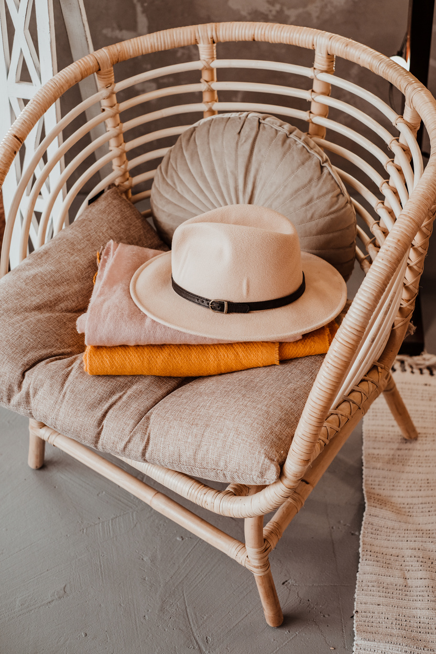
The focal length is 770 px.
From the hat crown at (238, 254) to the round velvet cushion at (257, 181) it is 0.294 m.
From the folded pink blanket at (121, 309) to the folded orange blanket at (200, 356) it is 0.155 m.
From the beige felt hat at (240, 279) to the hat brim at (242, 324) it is 0.074 m.
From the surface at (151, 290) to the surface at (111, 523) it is 0.522 m.
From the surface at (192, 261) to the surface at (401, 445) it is 0.722 m.
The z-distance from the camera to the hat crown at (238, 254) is 1.235 m.
